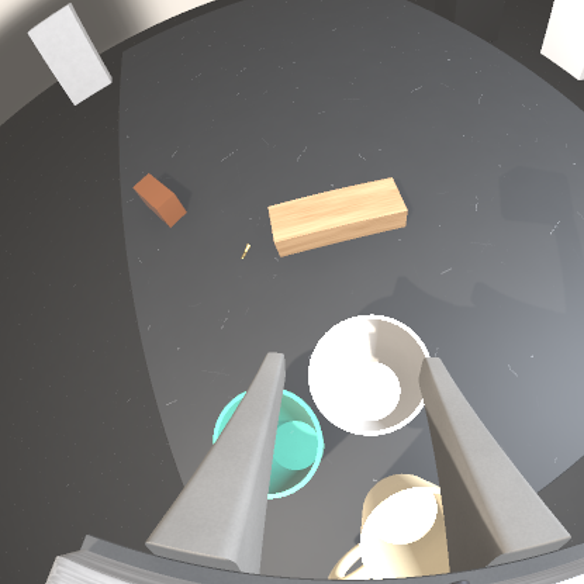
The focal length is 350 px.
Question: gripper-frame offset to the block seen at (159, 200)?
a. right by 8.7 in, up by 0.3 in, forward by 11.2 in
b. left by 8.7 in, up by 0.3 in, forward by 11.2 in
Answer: b.

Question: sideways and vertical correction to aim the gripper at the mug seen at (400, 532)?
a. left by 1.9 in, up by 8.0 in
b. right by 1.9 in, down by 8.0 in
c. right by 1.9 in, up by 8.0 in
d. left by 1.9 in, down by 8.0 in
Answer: b.

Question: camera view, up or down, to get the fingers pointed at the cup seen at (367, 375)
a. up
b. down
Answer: b.

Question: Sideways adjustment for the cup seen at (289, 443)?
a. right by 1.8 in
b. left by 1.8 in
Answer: b.

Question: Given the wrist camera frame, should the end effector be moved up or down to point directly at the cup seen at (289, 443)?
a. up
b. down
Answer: b.

